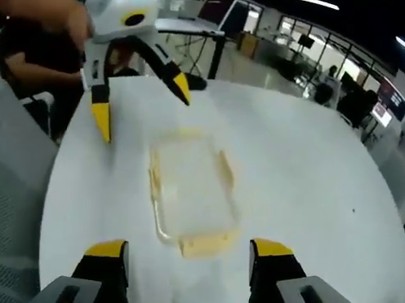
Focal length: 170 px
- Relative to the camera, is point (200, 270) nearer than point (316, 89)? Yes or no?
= yes
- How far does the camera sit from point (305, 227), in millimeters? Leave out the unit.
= 231
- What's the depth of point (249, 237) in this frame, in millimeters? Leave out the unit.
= 203
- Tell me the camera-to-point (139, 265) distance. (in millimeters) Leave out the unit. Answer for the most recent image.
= 149
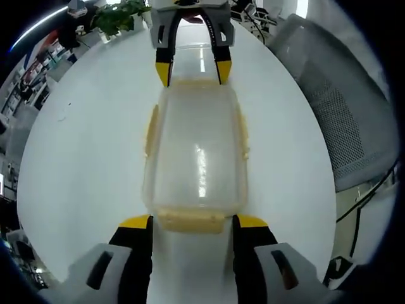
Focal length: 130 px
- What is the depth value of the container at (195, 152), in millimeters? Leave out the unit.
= 153
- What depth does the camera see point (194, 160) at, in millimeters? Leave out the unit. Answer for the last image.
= 150
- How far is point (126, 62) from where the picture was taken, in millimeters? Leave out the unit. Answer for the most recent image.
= 276
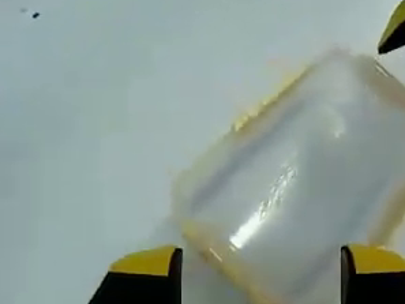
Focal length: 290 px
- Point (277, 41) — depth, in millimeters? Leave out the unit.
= 278
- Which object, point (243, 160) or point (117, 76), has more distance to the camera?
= point (117, 76)
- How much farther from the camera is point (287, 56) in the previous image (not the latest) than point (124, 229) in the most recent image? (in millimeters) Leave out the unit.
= 36
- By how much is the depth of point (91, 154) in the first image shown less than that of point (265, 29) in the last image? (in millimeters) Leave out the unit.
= 57
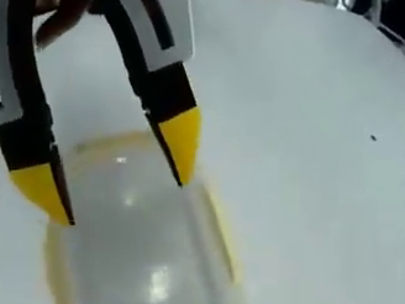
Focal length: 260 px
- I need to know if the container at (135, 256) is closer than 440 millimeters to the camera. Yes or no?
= yes
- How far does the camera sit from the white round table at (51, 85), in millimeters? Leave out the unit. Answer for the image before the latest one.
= 267
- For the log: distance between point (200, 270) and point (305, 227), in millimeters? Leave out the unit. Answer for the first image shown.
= 187
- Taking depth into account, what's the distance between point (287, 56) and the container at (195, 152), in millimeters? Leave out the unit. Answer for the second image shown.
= 395
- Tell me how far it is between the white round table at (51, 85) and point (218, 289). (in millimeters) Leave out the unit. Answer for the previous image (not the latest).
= 244
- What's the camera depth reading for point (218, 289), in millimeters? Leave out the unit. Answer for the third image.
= 193
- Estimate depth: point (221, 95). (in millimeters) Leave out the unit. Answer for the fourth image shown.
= 340
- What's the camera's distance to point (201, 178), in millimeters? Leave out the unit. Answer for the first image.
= 250
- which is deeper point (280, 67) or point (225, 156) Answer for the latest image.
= point (280, 67)
